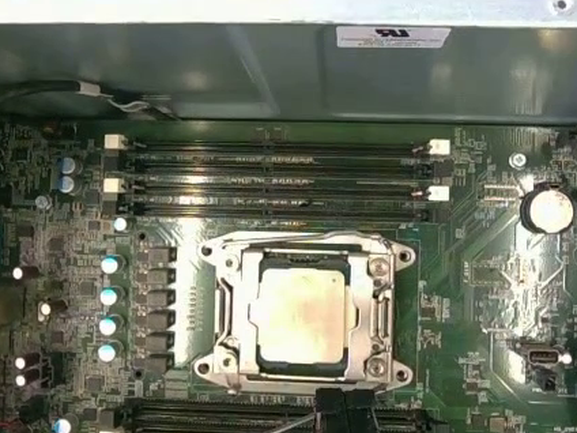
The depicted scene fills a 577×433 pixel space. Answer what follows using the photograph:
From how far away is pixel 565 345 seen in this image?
0.247 meters

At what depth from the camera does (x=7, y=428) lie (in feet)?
0.852

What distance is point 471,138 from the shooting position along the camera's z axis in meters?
0.251

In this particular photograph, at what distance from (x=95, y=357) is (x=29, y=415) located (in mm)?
38

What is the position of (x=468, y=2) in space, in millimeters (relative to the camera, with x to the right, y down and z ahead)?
(36, -43, 106)

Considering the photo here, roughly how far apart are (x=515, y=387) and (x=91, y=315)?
0.204 metres

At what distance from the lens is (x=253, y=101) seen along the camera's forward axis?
0.225 metres

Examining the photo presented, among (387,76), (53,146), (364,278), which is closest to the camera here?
(387,76)

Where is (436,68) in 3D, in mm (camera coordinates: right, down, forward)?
(48, -48, 173)

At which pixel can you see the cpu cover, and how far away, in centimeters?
(384,312), 24.7 centimeters

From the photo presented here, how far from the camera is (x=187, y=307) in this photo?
26.1 cm

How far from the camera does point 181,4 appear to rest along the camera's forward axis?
111 millimetres

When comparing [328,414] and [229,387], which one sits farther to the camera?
[229,387]

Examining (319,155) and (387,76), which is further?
(319,155)

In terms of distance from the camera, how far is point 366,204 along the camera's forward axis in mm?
254

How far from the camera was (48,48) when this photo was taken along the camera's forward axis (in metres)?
0.174

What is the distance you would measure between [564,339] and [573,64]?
0.471 ft

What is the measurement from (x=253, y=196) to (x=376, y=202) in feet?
0.190
